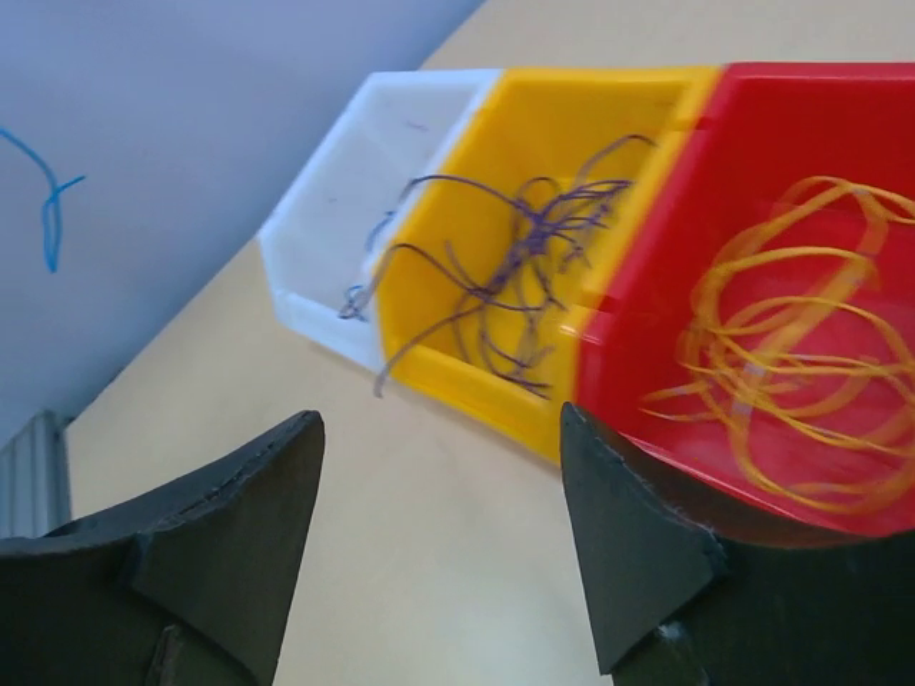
- After flipping this image so top swaps with bottom, is the red bin at (686, 157) on the left or right?
- Right.
- If I poke the red bin at (686, 157) on its left side, will it slide toward the centre of the photo?
- No.
- Which direction, left or right, would you tug the white bin at (308, 272) to get it nearer the middle of the image?
- Right.
